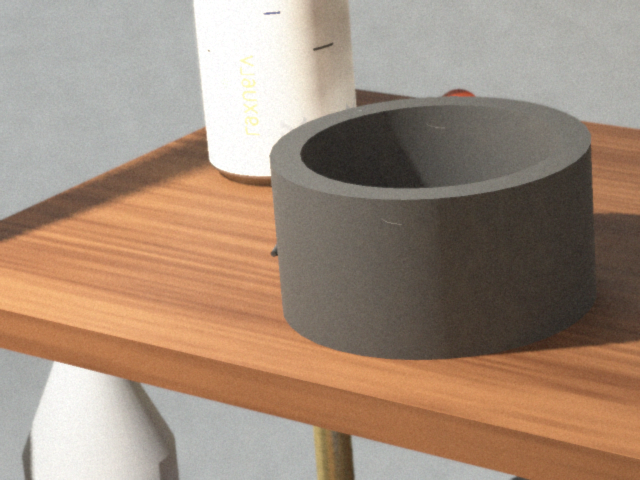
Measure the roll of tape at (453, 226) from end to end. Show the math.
Actual size ≈ 9.2 cm
Opposite edges: (276, 235), (593, 220)
Apparent size = √((593 − 276)² + (235 − 220)²) = 317 px
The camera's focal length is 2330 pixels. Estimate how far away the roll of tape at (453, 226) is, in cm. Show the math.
Distance = focal length × actual size / apparent size = 2330 × 9.2 / 317 = 67.6 cm
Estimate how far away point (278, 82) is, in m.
0.787
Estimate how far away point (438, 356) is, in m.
0.654
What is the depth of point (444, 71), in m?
4.635
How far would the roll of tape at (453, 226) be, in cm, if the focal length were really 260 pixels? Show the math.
Distance = focal length × actual size / apparent size = 260 × 9.2 / 317 = 7.5 cm
